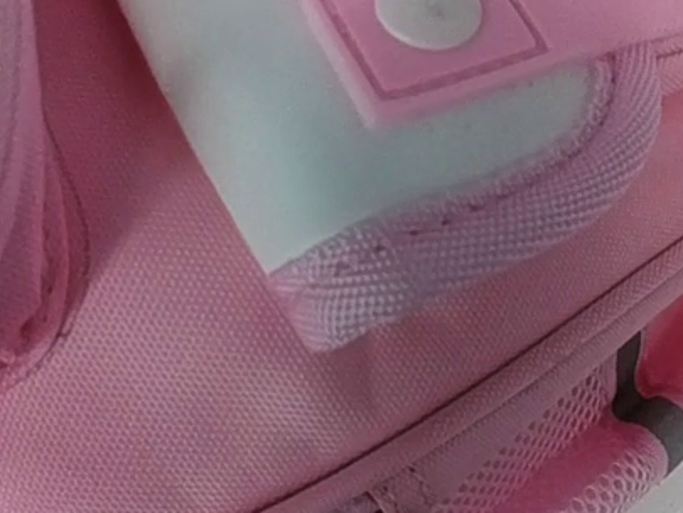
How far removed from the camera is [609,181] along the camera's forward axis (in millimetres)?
92

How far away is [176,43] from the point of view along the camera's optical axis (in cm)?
9.0

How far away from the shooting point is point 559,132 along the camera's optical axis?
9.2 centimetres

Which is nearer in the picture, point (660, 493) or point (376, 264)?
point (376, 264)

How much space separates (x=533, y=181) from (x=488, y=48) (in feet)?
0.079

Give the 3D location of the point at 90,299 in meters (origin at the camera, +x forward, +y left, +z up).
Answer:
(0.088, 0.041, -0.007)

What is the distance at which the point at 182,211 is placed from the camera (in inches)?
3.62

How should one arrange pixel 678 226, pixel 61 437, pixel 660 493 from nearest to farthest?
1. pixel 61 437
2. pixel 678 226
3. pixel 660 493

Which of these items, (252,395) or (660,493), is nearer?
(252,395)

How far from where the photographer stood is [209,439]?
85mm

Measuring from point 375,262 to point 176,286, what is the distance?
0.032 m

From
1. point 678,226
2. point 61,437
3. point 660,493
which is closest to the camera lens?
point 61,437

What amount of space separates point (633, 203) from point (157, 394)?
0.093m

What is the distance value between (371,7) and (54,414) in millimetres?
83

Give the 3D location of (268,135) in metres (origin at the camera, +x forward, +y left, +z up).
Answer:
(0.087, 0.011, 0.018)

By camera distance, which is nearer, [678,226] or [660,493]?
[678,226]

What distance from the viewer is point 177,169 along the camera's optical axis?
93 mm

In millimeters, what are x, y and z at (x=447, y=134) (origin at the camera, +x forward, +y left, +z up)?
(88, -16, 19)

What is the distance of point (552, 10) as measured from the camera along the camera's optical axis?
0.095 meters

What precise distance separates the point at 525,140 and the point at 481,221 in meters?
0.016

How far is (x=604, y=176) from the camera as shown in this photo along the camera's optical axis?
0.092 metres

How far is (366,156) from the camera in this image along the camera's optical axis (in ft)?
0.284

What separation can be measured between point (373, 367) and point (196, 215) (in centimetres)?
3.7
